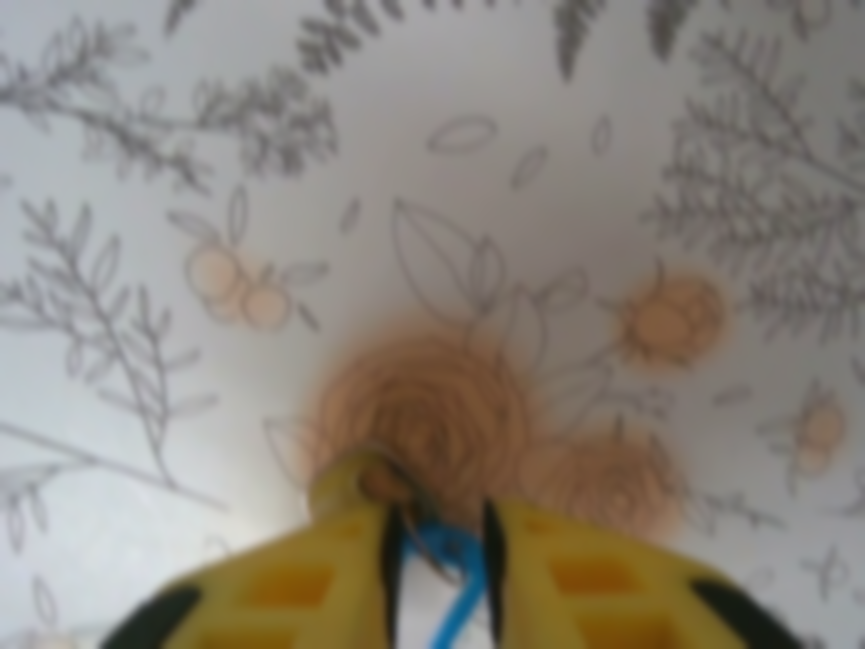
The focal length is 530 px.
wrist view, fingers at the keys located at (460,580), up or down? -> Down.
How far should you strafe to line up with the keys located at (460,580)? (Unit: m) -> Right by 0.004 m.
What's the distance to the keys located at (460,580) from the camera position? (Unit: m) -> Roughly 0.107 m.
